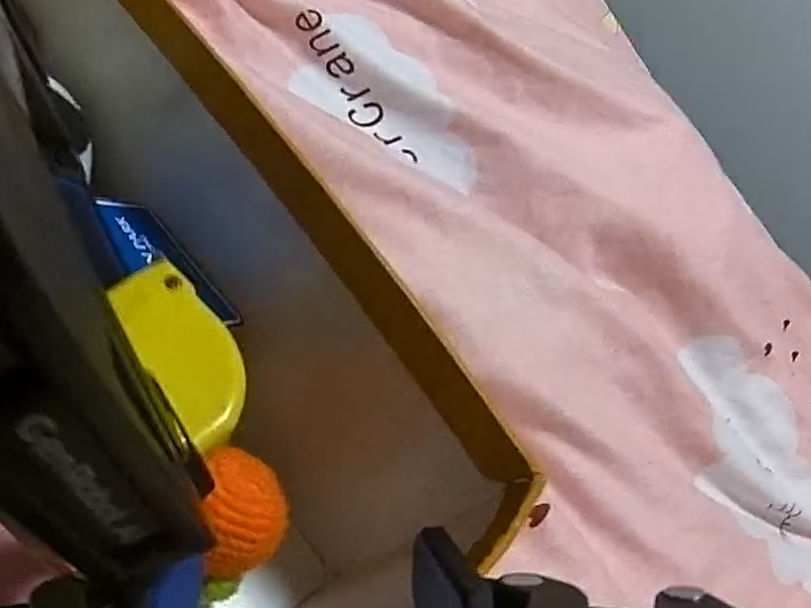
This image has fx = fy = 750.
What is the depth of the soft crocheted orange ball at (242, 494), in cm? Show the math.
True span ≈ 3.6 cm
Endpoints: (238, 449), (249, 570)
Apparent span = √((249 − 238)² + (570 − 449)²) = 121 px
Distance from the camera = focal length × true span ÷ apparent span = 750 × 3.6 ÷ 121 = 22.3 cm
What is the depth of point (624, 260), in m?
0.449
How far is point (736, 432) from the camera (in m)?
0.460
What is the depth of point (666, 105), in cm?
49.7
